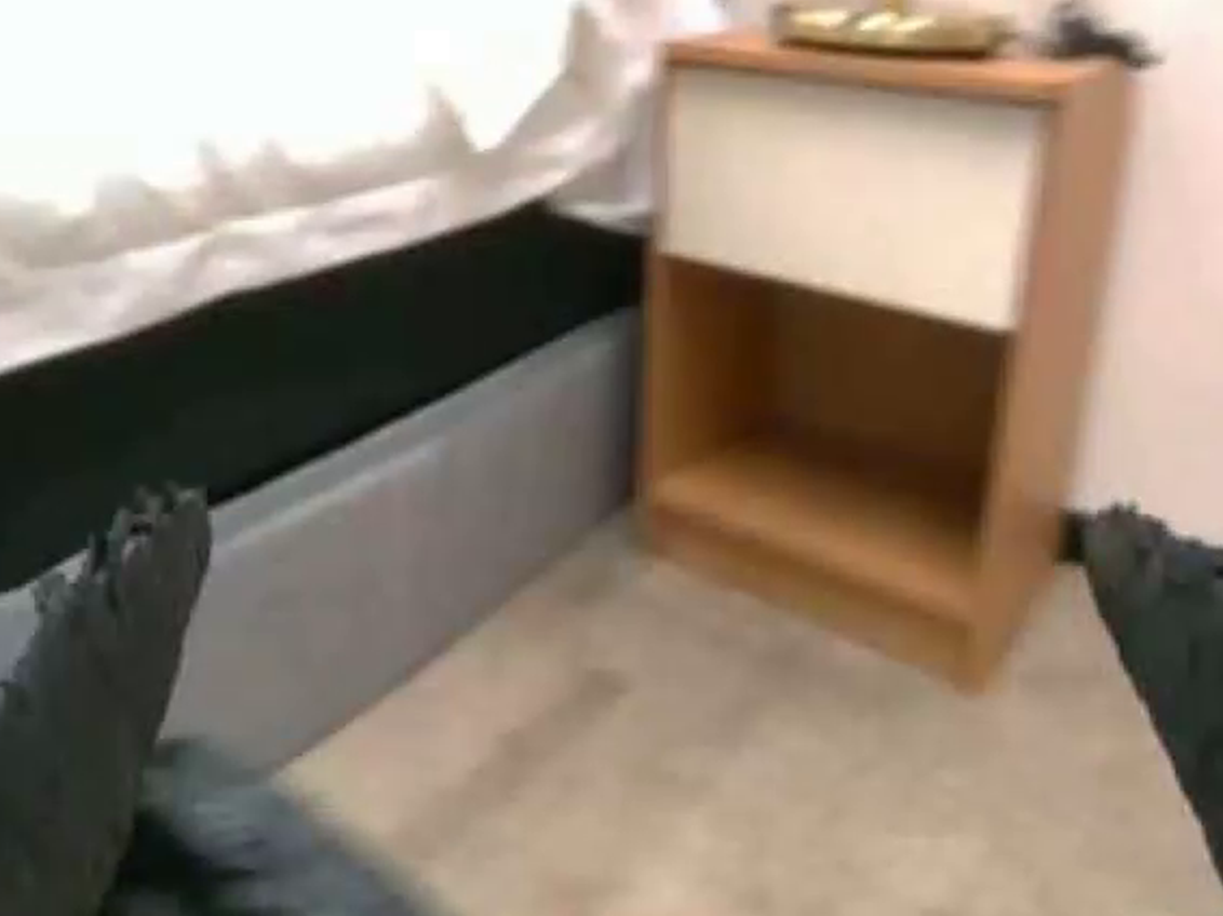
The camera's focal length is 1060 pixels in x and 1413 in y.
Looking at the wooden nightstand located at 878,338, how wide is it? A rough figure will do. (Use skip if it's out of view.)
I'd estimate 48 cm.
